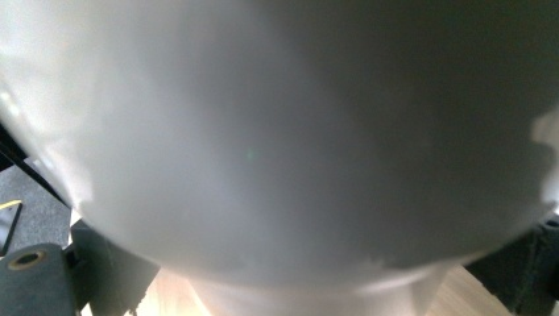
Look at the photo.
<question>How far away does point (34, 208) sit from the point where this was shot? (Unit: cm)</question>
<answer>135.8 centimeters.</answer>
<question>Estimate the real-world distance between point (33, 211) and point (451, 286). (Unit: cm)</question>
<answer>173.3 centimeters.</answer>
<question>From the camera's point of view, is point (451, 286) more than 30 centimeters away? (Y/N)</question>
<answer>N.</answer>
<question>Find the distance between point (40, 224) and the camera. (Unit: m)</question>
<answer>1.275 meters.</answer>
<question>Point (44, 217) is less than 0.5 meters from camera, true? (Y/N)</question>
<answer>N.</answer>
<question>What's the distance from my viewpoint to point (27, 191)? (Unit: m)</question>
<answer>1.462 meters.</answer>
